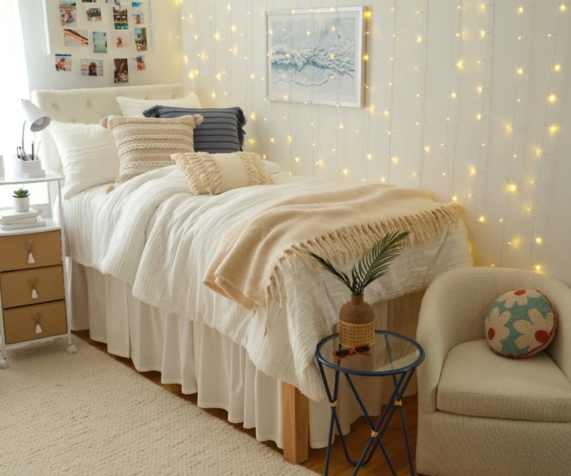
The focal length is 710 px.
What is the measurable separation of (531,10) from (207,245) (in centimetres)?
149

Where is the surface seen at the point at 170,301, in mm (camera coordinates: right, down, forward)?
(-458, 253, 2821)

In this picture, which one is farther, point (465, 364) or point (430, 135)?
point (430, 135)

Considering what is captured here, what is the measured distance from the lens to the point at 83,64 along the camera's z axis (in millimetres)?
3980

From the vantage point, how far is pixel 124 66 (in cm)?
415

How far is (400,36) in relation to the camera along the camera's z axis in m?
3.10

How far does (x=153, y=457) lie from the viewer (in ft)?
8.29

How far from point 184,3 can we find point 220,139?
1.14m

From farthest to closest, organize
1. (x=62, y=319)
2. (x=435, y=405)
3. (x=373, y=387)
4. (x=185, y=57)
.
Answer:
(x=185, y=57) → (x=62, y=319) → (x=373, y=387) → (x=435, y=405)

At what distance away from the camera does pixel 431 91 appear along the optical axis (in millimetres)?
3017

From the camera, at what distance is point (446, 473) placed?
2.38 m

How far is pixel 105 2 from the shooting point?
3.98 m

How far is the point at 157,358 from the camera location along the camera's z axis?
10.4 feet

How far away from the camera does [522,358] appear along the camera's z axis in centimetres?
250

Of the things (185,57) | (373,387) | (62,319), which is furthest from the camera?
(185,57)

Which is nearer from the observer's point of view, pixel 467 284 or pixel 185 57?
pixel 467 284

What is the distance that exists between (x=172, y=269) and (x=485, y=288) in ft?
3.99

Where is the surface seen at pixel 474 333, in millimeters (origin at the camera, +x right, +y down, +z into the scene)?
(730, 367, 2725)

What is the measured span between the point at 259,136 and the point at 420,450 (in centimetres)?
212

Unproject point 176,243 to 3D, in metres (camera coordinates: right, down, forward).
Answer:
(-0.43, 0.02, 2.81)

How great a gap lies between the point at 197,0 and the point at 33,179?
1.59 meters

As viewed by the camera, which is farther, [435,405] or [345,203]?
[345,203]

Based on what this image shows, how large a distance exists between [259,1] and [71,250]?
5.35 ft
